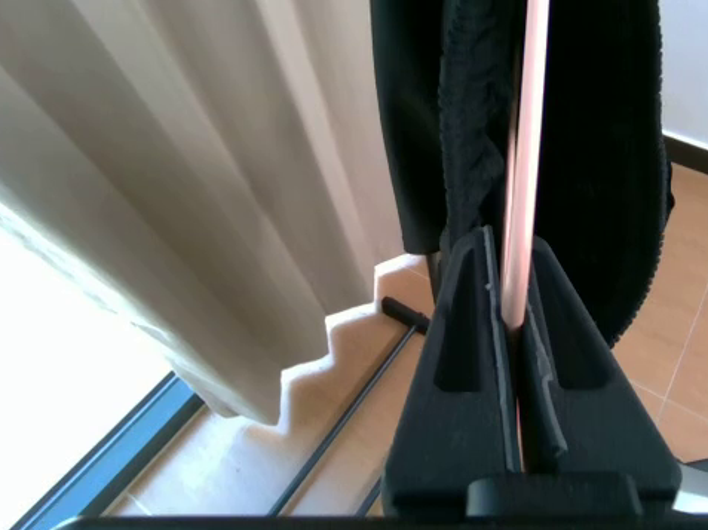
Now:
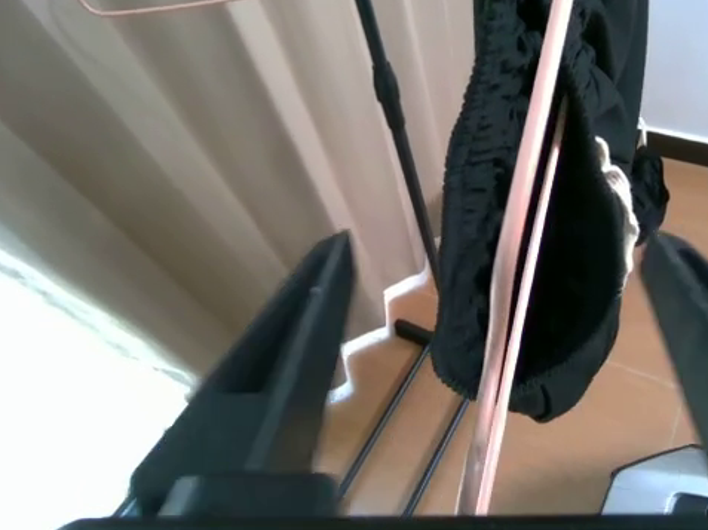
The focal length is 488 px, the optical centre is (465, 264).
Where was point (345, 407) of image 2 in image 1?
[323, 380]
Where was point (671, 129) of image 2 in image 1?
[683, 135]
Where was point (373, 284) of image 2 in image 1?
[365, 259]
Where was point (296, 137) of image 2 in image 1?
[299, 100]
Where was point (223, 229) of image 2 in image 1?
[214, 187]
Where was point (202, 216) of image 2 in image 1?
[193, 171]
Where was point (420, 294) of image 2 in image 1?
[411, 273]
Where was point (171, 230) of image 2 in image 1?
[159, 183]
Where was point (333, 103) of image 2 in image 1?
[342, 68]
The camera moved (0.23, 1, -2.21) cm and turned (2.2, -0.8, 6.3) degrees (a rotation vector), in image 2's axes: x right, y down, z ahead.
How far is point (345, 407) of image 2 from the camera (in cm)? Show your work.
Same point in image 1: (323, 380)
Lens distortion: small
With the camera's turn undone = (323, 380) rotated by (-2.2, 0.8, -6.3) degrees = (344, 414)
Shift in y = 414 - 407 = 7 px, too small to triangulate
Depth by eye ≈ 122.9 cm
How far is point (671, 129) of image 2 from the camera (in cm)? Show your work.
Same point in image 1: (683, 135)
Lens distortion: small
With the camera's turn undone = (683, 135) rotated by (-2.2, 0.8, -6.3) degrees = (674, 131)
Shift in x = 674 - 671 = 3 px, too small to triangulate
Depth by eye ≈ 151.6 cm
